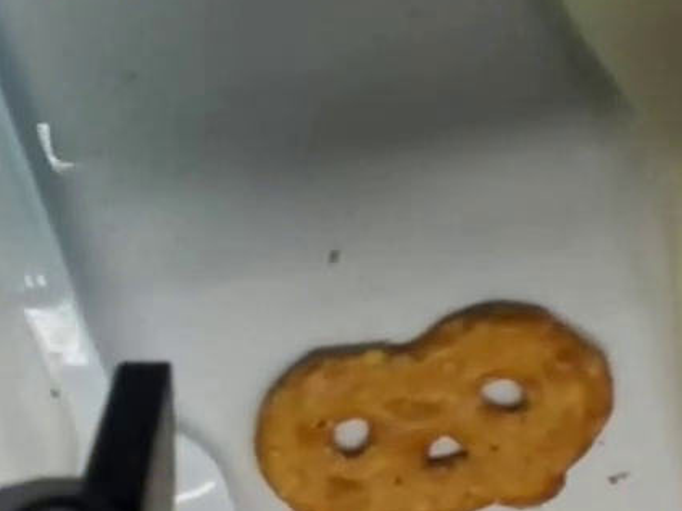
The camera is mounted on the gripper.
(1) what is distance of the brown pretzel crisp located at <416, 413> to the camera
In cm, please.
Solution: about 20.2 centimetres
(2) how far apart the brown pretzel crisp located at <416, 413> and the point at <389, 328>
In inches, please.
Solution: about 0.7 inches
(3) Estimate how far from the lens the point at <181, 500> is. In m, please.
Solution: about 0.204 metres
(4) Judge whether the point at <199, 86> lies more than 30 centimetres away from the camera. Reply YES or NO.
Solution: NO
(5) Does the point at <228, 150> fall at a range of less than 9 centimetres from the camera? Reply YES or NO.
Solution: NO
